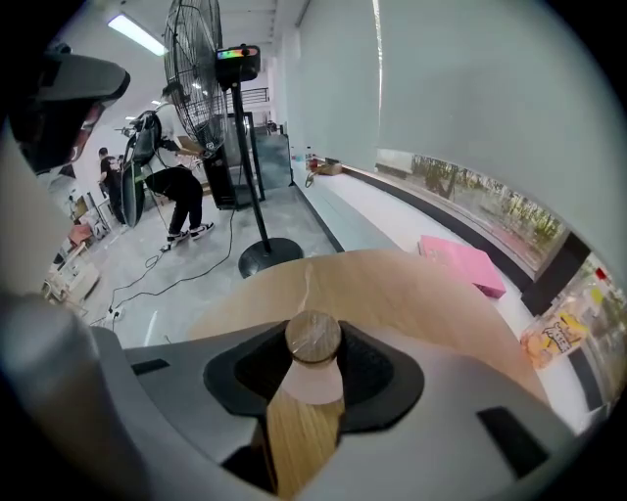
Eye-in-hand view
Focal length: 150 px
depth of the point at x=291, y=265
Approximately 25.7 cm

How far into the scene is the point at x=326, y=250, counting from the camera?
Approximately 102.0 cm

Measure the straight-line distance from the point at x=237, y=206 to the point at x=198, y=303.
Approximately 123.5 cm

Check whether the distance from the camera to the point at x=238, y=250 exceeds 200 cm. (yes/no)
No

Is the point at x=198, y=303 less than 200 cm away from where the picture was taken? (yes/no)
Yes

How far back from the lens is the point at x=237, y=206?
Approximately 157.7 cm

